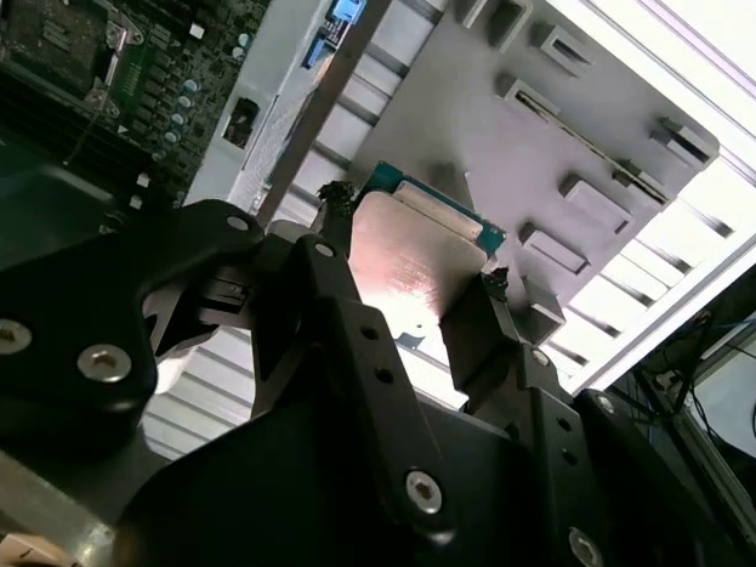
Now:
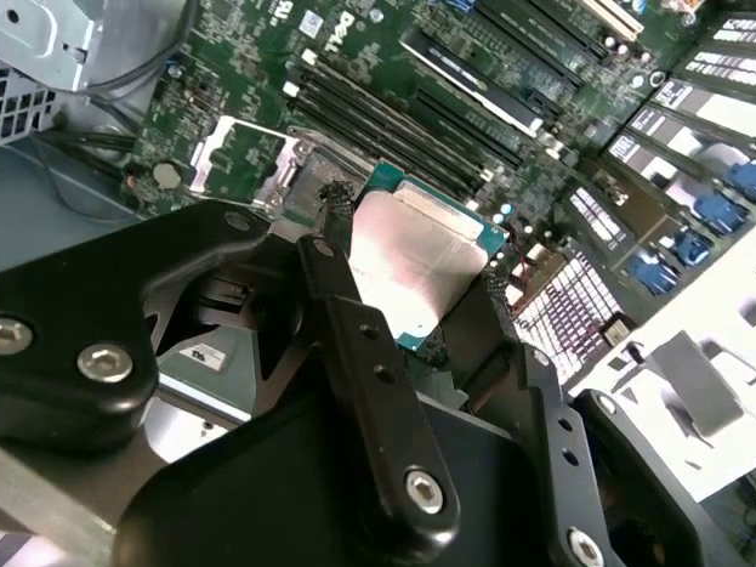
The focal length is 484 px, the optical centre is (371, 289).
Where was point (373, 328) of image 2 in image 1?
on the gripper
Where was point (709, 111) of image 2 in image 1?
out of view
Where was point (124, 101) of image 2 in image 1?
out of view
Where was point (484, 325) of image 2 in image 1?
on the gripper
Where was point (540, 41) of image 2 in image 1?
out of view
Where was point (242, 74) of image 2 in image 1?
out of view
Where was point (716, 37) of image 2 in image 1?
out of view
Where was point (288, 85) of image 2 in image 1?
out of view
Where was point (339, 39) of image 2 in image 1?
out of view
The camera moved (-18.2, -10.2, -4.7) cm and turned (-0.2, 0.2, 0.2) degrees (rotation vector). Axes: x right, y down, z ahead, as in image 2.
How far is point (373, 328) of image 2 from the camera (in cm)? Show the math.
In image 1: it moves with the camera, so can't triangulate
Depth ≈ 8.9 cm
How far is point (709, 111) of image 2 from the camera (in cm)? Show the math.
In image 1: out of view, so can't triangulate
Depth ≈ 26.4 cm
